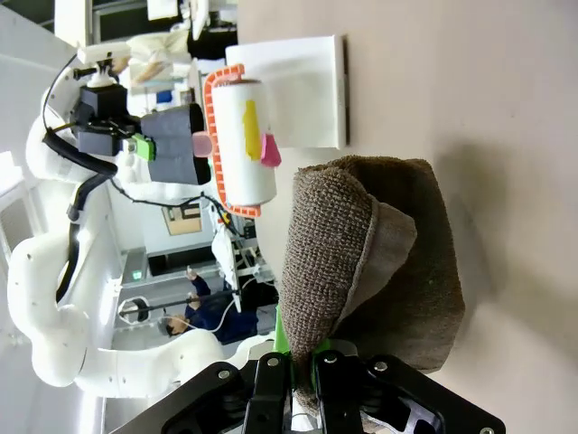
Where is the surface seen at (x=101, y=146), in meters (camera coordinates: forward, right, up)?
(0.342, -0.223, 0.092)

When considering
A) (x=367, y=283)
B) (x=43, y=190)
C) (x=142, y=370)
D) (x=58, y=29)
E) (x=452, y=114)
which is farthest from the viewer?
(x=58, y=29)

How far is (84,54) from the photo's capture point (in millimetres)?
329

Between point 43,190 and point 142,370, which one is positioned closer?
point 142,370

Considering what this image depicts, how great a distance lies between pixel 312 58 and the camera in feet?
0.906

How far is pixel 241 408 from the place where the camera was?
94 millimetres

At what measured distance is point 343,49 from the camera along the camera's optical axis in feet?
0.902

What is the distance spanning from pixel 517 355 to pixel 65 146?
1.704 feet

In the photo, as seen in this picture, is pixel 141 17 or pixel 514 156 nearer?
pixel 514 156

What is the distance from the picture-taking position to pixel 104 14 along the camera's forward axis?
3794 mm

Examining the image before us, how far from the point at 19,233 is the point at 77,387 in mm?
1601

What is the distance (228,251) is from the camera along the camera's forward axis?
2.113 metres

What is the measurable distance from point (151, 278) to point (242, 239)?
3.722m

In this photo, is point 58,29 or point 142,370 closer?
point 142,370

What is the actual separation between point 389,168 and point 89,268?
4.676 m

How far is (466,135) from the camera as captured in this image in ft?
0.556

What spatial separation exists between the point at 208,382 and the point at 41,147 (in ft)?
1.676

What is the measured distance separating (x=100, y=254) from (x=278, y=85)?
16.603 ft

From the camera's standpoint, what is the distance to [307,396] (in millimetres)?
108

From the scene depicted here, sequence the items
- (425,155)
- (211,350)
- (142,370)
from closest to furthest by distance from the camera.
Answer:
(425,155)
(142,370)
(211,350)

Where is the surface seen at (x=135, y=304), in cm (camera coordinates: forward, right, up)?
(207.9, -106.1, -55.9)

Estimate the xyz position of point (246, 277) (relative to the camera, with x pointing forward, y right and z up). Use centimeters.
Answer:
(230.9, -30.3, -37.9)

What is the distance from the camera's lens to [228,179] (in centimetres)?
27.9
